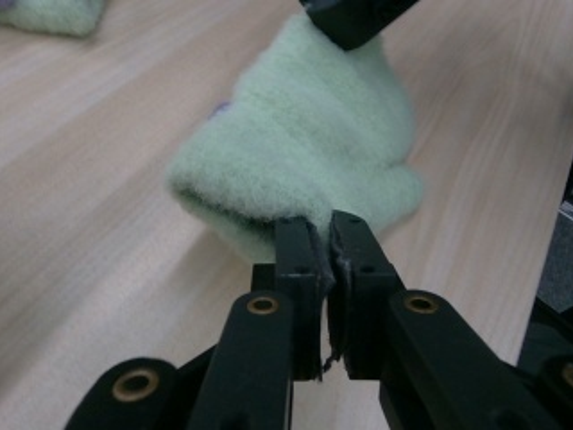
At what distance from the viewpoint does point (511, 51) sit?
0.246m

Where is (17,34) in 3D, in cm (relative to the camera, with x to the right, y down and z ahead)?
(-11.2, -7.5, 16.0)

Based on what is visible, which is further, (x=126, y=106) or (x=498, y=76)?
(x=498, y=76)

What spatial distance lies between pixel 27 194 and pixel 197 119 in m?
0.068

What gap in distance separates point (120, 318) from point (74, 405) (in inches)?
1.02

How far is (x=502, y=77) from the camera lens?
9.08 inches

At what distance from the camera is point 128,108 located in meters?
0.157

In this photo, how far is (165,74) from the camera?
16.9 centimetres

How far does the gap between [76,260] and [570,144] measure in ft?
0.824

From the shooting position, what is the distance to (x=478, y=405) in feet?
0.151

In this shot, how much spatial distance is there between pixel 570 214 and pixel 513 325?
1.335m

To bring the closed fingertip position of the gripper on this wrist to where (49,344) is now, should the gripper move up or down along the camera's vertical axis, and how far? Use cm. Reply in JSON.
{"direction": "down", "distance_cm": 3.0}

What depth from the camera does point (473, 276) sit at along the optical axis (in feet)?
0.525

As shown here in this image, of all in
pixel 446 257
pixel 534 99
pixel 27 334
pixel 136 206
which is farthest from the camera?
pixel 534 99

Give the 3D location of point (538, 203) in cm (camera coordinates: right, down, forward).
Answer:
(12.3, -0.6, 18.9)

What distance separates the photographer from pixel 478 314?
153mm

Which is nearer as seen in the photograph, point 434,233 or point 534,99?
point 434,233

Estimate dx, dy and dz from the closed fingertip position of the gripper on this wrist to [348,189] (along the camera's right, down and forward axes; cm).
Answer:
(1.1, -1.6, 1.4)

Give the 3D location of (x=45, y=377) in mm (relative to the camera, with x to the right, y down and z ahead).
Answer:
(-68, 46, 109)

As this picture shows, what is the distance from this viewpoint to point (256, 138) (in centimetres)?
10.3

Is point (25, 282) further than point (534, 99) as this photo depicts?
No

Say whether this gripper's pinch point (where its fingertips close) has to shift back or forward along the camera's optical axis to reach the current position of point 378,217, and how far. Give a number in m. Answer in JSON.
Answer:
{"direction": "forward", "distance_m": 0.031}

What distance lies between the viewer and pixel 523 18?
0.882 feet

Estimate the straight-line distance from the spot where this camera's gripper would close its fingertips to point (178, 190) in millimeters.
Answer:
42

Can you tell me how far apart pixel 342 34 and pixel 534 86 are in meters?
0.170

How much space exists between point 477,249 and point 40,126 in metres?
0.182

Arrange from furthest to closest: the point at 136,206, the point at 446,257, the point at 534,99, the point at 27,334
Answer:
the point at 534,99, the point at 446,257, the point at 136,206, the point at 27,334
